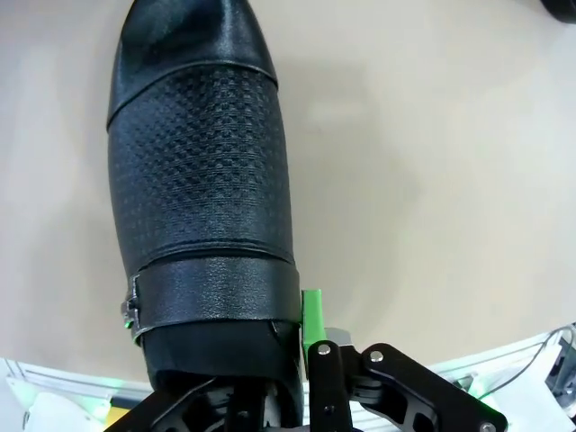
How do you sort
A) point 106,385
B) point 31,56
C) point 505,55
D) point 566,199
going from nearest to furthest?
point 31,56, point 505,55, point 566,199, point 106,385

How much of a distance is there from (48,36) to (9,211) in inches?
4.71

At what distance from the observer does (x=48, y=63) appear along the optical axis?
139 mm

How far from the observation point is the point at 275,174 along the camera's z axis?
0.402 ft

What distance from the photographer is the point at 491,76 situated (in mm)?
166

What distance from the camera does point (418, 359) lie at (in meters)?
0.238

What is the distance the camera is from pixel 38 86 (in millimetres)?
143

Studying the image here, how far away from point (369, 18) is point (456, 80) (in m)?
0.064

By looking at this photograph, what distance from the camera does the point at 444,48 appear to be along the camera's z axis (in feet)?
0.520

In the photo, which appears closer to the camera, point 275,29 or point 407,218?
point 275,29

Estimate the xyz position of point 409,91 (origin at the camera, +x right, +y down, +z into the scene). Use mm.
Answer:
(68, -74, 167)

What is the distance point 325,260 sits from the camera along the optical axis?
0.649 ft

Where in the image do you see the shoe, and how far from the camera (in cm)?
(202,180), 11.0 cm

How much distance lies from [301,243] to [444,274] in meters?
0.107

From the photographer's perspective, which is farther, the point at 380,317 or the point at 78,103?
the point at 380,317

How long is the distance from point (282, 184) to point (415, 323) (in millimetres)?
165

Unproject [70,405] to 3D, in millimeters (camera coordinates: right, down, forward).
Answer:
(-359, 302, 386)

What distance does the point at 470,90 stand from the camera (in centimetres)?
16.8
